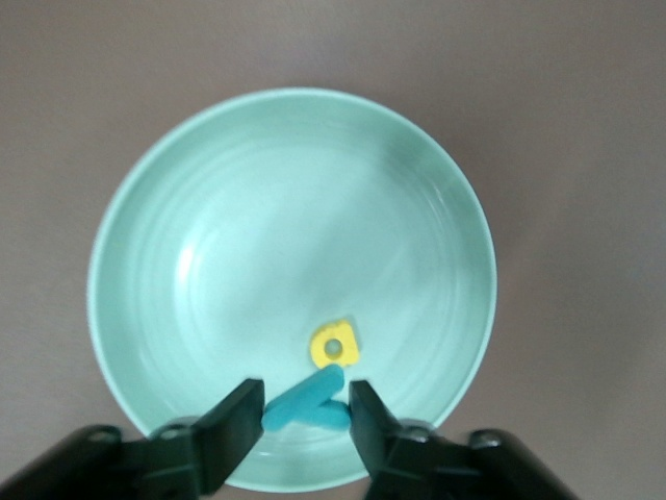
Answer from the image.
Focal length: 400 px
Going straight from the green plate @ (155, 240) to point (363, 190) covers 106 mm.
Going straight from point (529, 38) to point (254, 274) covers 204 mm.
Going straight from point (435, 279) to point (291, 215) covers 88 mm.
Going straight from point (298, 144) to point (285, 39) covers 55 mm.
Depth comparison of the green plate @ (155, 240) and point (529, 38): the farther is point (529, 38).
